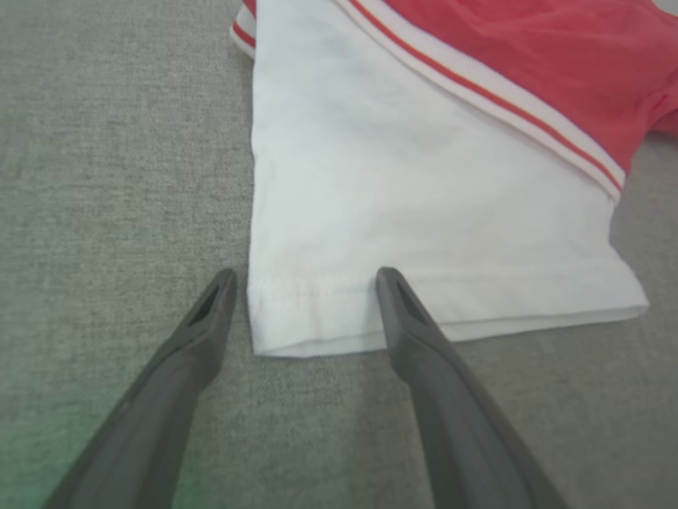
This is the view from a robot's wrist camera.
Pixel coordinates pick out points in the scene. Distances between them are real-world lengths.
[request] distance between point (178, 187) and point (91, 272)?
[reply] 1.4 in.
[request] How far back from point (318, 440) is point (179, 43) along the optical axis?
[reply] 1.7 in.
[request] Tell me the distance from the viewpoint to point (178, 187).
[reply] 4.0 in.
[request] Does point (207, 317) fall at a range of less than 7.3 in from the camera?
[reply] Yes.
